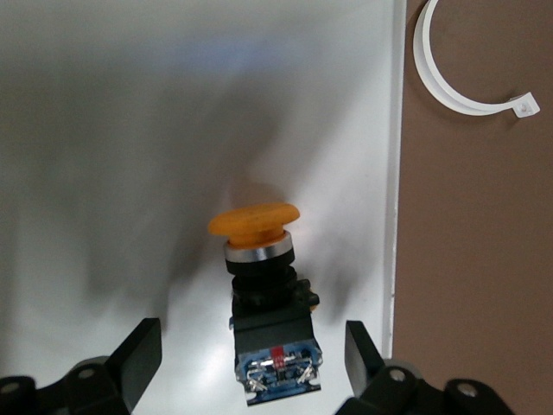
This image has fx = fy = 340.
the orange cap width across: 0.02 meters.
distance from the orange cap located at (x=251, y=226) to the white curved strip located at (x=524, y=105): 0.40 meters.
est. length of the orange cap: 0.03 meters.
